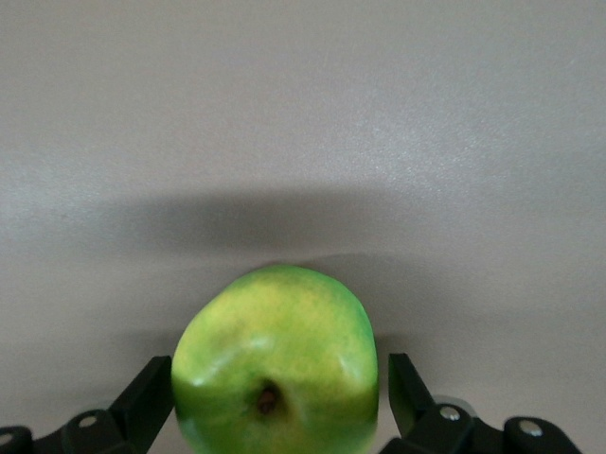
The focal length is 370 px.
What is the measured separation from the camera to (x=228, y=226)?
175 mm

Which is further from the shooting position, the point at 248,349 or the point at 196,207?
the point at 196,207

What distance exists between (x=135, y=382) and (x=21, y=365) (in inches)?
4.48

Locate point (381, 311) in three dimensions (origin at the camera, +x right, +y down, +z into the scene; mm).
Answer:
(36, 40, 175)

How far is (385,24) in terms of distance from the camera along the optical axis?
15.9 cm

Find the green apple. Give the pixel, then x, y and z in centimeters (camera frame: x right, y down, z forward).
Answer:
[274, 330], at (-1.0, 3.4, 12.1)

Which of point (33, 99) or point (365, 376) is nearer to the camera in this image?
point (365, 376)

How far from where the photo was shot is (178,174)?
0.571ft

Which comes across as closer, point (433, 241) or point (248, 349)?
point (248, 349)

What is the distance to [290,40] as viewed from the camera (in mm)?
163

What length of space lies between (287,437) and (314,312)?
0.042m

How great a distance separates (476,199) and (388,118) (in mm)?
54

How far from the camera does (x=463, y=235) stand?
0.549ft

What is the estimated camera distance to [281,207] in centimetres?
17.2

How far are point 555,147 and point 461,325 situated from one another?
0.297 ft

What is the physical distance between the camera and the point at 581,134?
15.9cm

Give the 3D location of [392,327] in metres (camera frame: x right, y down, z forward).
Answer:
(0.042, 0.048, 0.175)

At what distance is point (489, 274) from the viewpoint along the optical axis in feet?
0.554
